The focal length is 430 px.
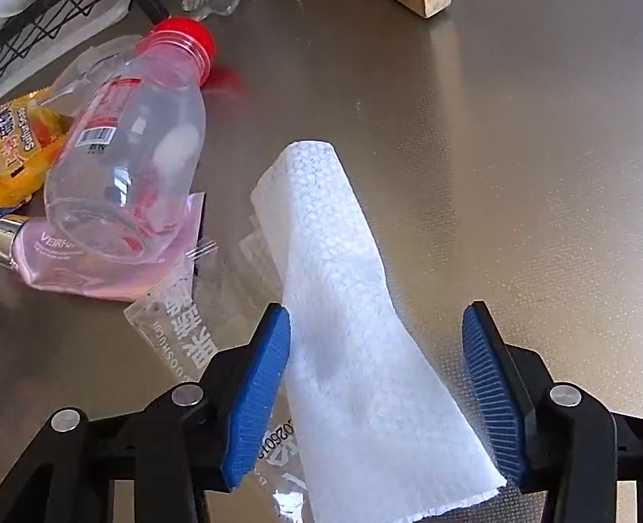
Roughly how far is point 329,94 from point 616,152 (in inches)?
5.01

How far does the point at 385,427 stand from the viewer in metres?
0.102

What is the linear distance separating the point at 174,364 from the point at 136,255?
47mm

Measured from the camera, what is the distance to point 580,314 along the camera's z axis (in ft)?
0.403

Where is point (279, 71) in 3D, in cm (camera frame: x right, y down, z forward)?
(-2.3, -9.4, 19.9)

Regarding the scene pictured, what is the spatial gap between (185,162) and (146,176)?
0.026 meters

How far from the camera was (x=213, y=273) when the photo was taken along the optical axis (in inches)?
6.87

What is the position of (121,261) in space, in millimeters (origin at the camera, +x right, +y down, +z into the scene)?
(-87, 2, 172)

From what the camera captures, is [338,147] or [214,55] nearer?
[338,147]

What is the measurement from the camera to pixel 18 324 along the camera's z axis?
0.704 feet

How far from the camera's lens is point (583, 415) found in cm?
6.5

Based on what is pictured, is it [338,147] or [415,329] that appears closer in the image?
[415,329]

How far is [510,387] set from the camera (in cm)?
7.9

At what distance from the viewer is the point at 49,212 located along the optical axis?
14.6 centimetres

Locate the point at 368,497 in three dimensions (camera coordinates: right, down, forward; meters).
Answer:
(0.010, 0.059, 0.094)

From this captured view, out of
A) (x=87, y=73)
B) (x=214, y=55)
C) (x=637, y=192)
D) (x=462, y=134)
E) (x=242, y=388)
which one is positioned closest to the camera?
(x=242, y=388)

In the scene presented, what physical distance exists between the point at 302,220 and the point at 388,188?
42 millimetres

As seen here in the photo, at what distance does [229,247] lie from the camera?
0.176 metres

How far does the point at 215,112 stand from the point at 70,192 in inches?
3.70

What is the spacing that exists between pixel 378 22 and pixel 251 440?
194 millimetres

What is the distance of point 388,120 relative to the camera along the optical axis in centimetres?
17.0

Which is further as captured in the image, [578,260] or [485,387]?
[578,260]

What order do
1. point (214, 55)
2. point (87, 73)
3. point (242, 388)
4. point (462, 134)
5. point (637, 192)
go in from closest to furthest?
1. point (242, 388)
2. point (637, 192)
3. point (462, 134)
4. point (87, 73)
5. point (214, 55)
